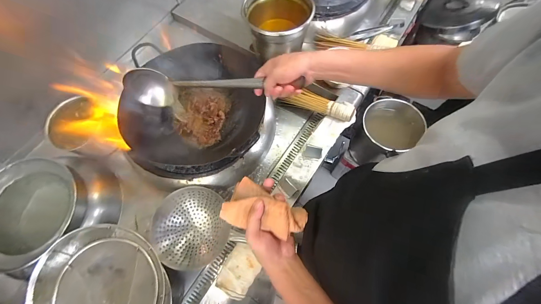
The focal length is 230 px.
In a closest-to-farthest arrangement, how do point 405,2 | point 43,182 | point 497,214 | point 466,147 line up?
point 497,214 < point 466,147 < point 43,182 < point 405,2

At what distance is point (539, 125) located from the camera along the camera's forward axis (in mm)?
170

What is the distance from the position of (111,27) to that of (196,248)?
3.047 ft

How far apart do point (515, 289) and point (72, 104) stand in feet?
3.58

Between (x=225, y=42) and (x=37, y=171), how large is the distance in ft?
2.58

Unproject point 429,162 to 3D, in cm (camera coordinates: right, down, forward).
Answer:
(17.3, 1.1, 25.2)

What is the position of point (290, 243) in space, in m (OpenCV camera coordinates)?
(0.035, 0.163, 0.410)

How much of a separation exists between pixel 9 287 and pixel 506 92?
1238 mm

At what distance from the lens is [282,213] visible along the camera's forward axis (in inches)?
14.68

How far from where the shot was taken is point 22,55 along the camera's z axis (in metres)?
0.80

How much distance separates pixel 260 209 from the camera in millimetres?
388

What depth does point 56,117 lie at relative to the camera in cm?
75.9

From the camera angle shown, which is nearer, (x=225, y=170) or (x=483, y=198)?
(x=483, y=198)

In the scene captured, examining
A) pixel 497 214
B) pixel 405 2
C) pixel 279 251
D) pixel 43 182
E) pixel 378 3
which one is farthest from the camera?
pixel 378 3

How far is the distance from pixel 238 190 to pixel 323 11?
85.3cm

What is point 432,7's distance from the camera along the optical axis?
1285mm

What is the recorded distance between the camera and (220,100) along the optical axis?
0.79 meters

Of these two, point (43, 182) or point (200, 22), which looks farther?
point (200, 22)

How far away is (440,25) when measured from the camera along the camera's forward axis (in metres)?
1.27

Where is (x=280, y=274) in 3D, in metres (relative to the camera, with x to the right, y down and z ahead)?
(0.017, 0.200, 0.376)

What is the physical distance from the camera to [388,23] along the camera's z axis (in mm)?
921

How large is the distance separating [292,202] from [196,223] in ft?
1.03

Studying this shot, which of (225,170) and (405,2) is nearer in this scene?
(225,170)
